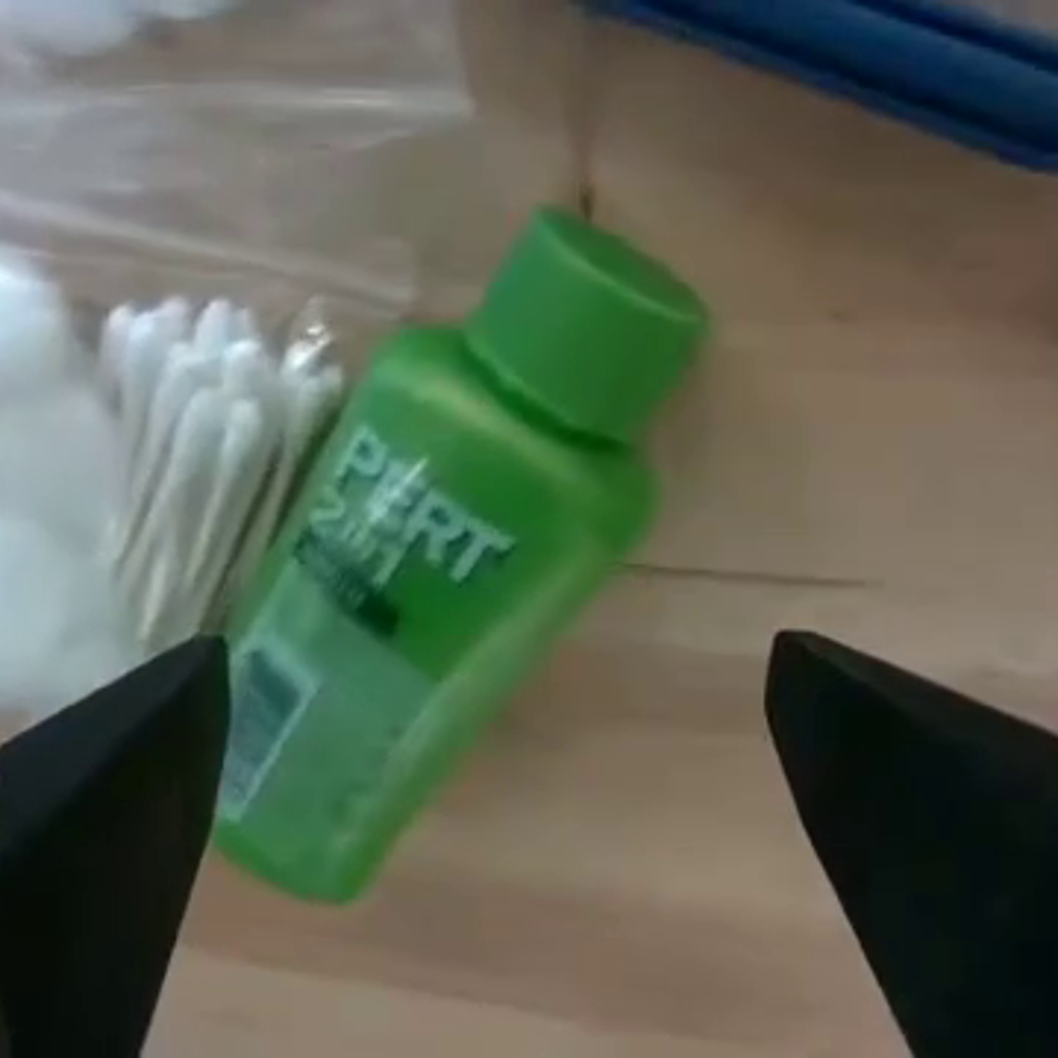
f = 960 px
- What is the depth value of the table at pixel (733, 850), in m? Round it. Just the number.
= 0.14
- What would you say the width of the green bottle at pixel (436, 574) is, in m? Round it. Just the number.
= 0.04
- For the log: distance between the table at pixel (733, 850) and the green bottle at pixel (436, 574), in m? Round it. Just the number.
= 0.07
